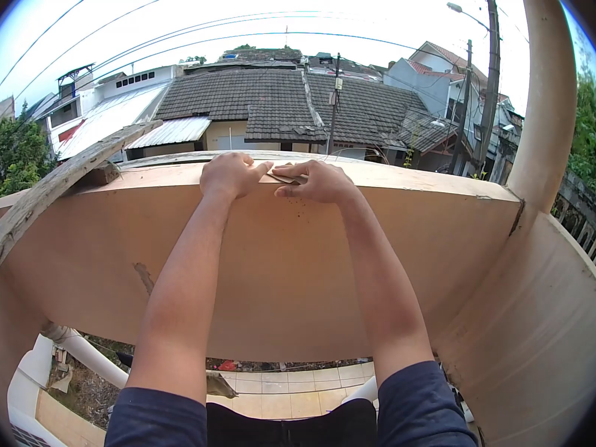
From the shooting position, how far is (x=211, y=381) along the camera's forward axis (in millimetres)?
1193

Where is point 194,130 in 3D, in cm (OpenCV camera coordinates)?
(-444.6, -406.3, 861.3)

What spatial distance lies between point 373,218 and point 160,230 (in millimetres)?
472

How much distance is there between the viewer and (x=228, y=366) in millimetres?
3269

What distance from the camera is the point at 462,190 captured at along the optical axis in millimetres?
494

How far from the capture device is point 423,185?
0.48m

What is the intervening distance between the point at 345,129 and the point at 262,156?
8.60 metres

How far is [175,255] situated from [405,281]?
32.8 centimetres

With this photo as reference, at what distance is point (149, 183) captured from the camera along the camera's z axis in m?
0.41

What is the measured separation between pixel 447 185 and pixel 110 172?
87.7cm

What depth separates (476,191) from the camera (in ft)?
1.67

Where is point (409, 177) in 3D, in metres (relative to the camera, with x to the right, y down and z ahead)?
(0.282, -0.116, 0.519)

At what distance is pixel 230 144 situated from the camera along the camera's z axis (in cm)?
884.4

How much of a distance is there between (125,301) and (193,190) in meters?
0.45

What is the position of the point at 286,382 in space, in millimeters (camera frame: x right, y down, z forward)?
(-158, 2512, 2978)

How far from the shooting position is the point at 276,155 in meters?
1.33

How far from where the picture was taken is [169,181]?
410 mm
